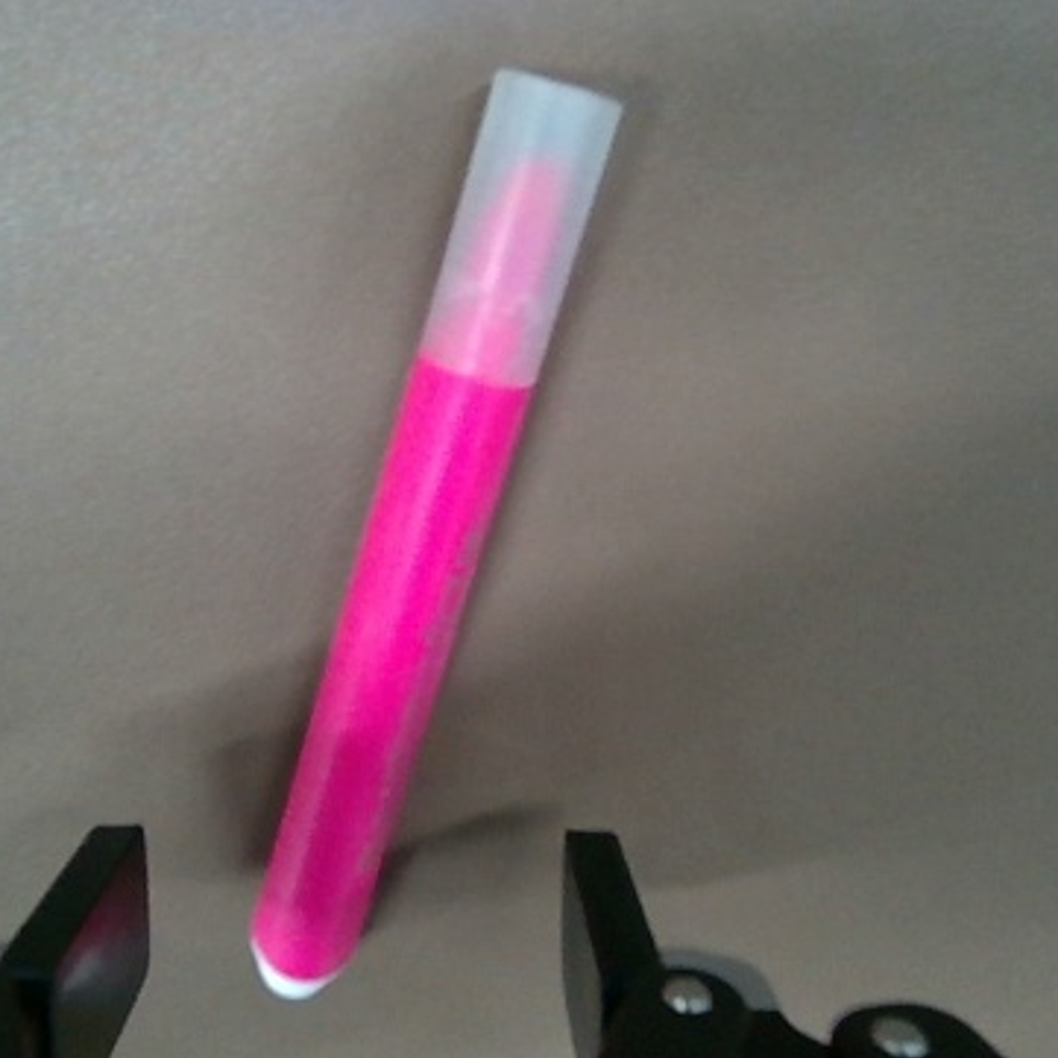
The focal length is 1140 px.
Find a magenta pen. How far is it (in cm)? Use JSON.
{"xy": [543, 136], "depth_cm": 13.7}
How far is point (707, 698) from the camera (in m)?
0.162
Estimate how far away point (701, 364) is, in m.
0.149
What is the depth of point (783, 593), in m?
0.157
